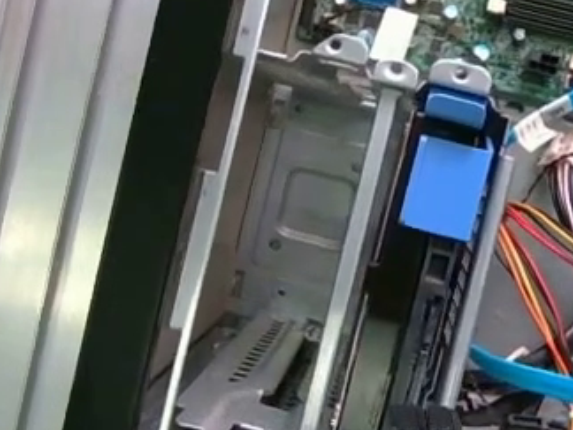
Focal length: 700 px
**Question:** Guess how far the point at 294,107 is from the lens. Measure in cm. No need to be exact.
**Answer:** Approximately 35cm.

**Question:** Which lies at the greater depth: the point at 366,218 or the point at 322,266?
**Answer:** The point at 322,266.

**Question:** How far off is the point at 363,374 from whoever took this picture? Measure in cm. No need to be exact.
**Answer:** Approximately 21cm.

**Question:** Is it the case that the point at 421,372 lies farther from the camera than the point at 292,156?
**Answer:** No.

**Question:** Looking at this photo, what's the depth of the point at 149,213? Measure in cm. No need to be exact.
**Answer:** Approximately 19cm.

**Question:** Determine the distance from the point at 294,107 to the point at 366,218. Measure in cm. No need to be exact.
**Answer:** Approximately 16cm.

